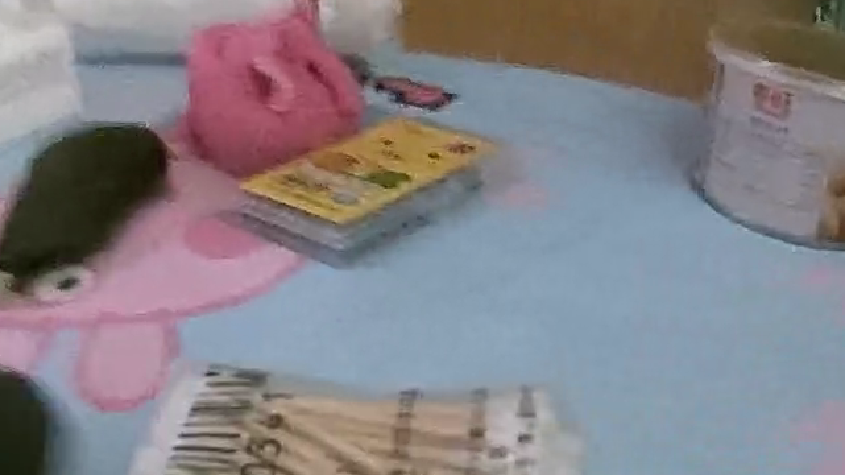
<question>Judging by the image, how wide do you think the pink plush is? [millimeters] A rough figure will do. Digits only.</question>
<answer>56</answer>
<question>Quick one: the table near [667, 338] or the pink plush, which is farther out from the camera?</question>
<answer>pink plush</answer>
